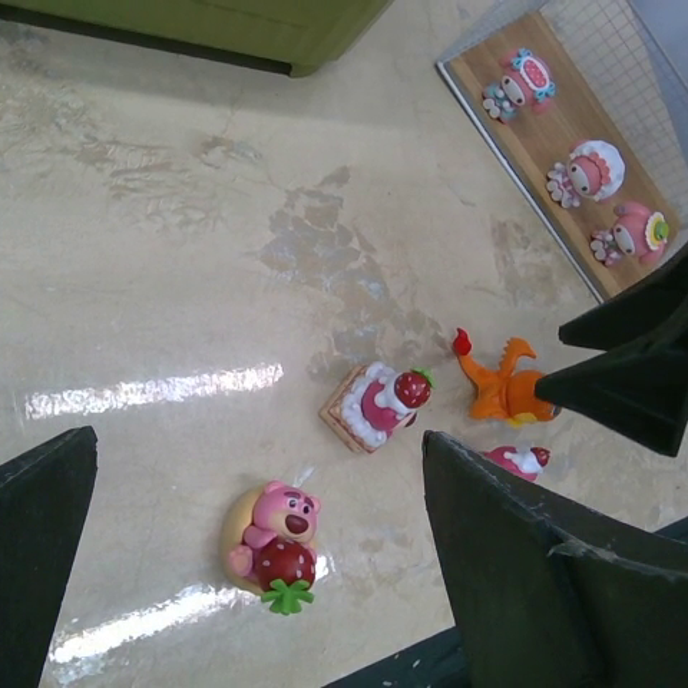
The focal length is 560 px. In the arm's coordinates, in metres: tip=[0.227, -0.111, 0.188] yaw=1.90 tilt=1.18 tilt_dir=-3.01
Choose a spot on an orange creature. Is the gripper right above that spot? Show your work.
Orange creature: pixel (505, 393)
Where the gripper would land: (127, 481)
Error right in the image ≈ 0.257 m
Error up in the image ≈ 0.066 m
Image right, in the arm's axes = (cos(yaw), sin(yaw)) = (cos(1.90), sin(1.90)) = (-0.323, 0.946)
Image up, in the arm's axes = (-sin(yaw), cos(yaw)) = (-0.946, -0.323)
Move = error right · image right + error up · image up = 0.257 · (-0.323, 0.946) + 0.066 · (-0.946, -0.323) = (-0.145, 0.222) m
Goal = tip + move = (0.227, -0.111) + (-0.145, 0.222) = (0.082, 0.111) m
Distance to move = √((-0.145)² + 0.222²) = 0.265 m
Lined up (within 0.02 m)? 0.265 ≥ 0.02, so no
